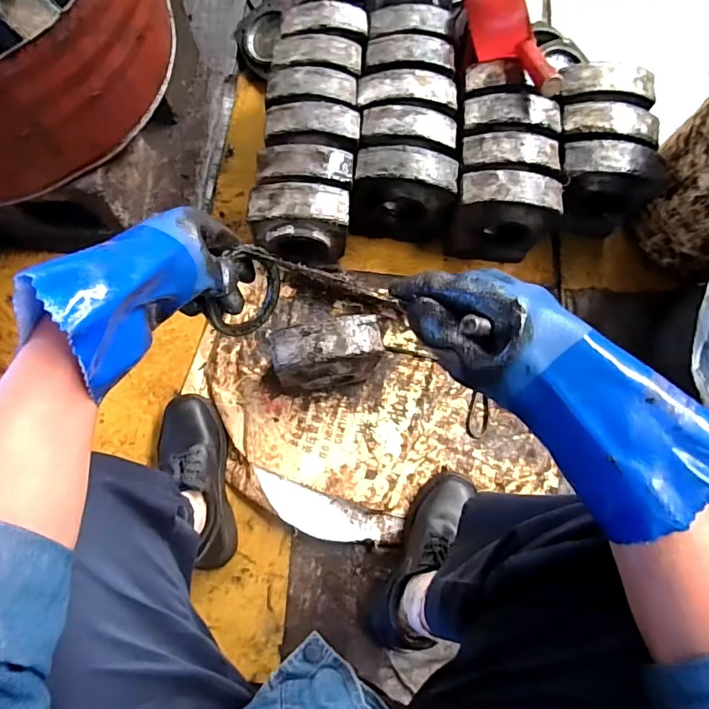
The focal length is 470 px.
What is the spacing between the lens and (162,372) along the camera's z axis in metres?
0.81

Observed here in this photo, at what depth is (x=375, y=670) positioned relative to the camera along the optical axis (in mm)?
707

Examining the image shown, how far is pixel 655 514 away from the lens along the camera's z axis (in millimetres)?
293

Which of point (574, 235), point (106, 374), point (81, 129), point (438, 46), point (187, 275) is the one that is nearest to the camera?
point (106, 374)

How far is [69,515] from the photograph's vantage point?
27.9 centimetres

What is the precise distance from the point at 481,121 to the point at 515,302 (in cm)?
57.9

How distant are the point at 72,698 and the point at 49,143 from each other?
1.968 feet

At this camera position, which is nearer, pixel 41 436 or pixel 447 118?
pixel 41 436

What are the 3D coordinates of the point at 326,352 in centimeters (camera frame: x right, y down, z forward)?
(-4.0, -0.3, 64.6)

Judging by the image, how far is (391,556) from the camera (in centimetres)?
74.8

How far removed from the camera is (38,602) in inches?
9.89

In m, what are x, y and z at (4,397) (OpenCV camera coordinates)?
(-0.206, 0.025, 0.265)

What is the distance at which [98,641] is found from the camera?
31.6 cm

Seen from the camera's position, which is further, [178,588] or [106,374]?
[178,588]

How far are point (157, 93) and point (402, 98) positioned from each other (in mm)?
384

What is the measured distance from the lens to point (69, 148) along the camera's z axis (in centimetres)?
59.6

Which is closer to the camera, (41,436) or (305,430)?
(41,436)

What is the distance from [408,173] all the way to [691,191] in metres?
0.43

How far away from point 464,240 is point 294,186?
0.32 m

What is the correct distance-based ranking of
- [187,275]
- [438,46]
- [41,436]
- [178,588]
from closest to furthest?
[41,436] → [187,275] → [178,588] → [438,46]

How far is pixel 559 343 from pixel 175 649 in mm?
360

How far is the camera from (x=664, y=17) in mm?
1003

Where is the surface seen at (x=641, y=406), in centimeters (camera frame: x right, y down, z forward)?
(17.3, 3.1, 29.9)
